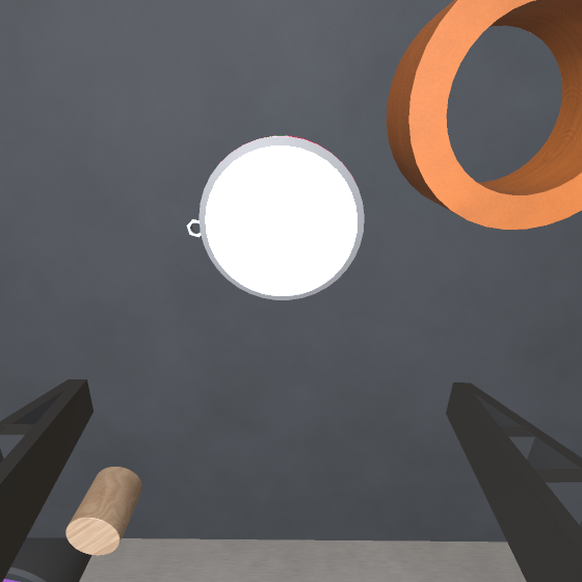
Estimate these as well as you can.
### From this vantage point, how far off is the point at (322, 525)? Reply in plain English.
Looks like 0.333 m.

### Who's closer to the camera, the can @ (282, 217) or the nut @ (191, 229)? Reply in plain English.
The can is in front.

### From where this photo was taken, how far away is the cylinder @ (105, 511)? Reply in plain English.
Roughly 0.278 m from the viewpoint.

